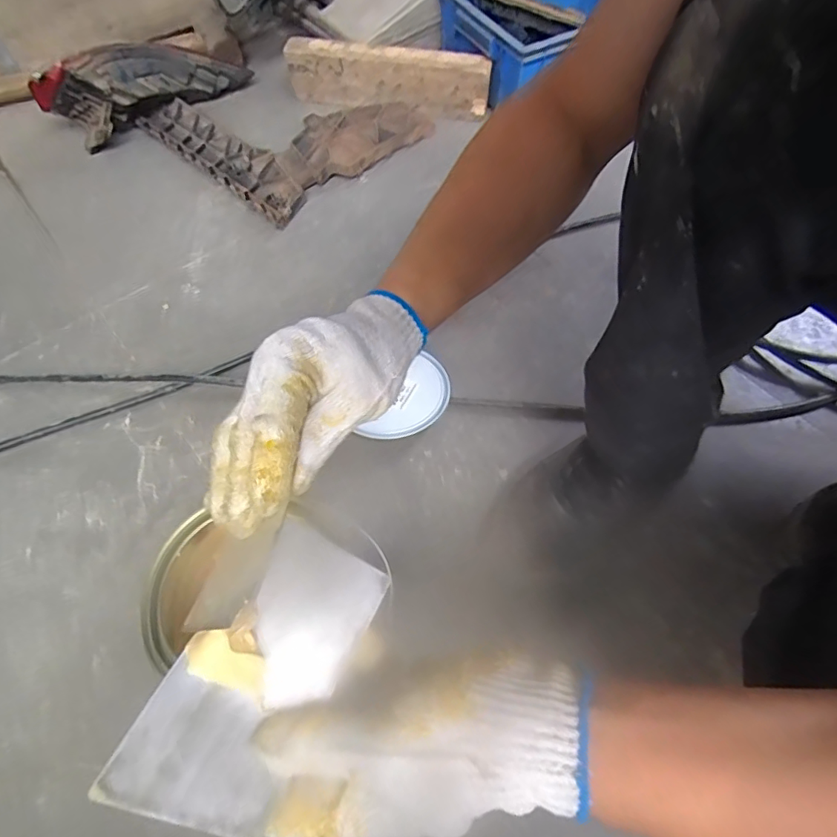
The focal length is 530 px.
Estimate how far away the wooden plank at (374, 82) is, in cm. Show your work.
Opposite edges: (286, 68), (489, 87)
Physical span ≈ 36.2 cm
Span in the image = √((489 − 286)² + (87 − 68)²) = 204 px
Depth = focal length × physical span / span in the image = 530 × 36.2 / 204 = 94.0 cm
